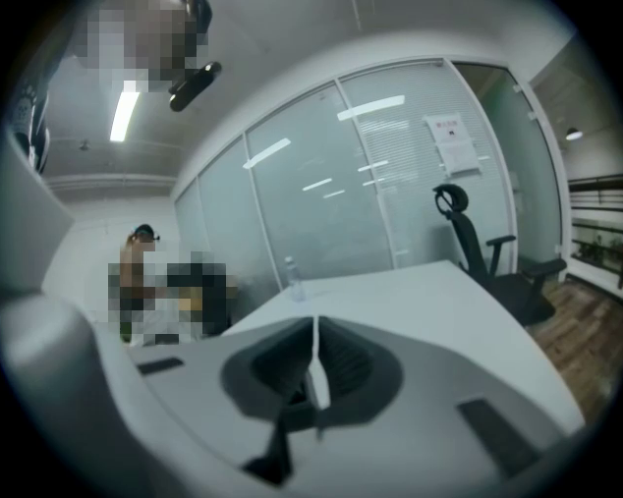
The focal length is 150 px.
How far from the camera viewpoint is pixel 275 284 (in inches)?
59.72

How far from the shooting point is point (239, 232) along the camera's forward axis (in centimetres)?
158.9

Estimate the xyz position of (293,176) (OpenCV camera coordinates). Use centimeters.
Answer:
(-16.1, -63.7, 120.8)

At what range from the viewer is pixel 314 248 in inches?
49.47

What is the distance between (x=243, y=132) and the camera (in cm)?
131.1

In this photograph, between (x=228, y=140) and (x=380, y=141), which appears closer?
(x=380, y=141)

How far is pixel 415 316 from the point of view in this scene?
1.204ft

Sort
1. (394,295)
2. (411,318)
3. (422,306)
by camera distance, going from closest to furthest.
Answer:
1. (411,318)
2. (422,306)
3. (394,295)

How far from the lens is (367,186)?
996 millimetres

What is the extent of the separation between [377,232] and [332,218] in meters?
0.364

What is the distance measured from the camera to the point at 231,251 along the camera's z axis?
1708mm

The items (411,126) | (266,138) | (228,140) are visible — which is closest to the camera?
(411,126)

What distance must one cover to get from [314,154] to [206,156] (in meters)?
1.697

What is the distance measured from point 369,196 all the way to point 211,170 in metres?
1.995

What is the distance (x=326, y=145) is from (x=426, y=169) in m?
0.783

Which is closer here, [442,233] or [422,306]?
[422,306]

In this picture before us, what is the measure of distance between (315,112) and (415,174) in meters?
0.975

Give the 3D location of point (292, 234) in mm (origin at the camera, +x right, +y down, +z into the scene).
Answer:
(-173, -133, 1320)

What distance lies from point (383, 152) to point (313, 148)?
0.558 metres

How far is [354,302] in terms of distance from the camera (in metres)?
0.582

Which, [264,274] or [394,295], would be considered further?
[264,274]

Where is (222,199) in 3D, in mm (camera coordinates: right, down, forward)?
(-1100, -605, 1619)

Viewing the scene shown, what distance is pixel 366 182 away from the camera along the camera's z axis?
0.992 meters
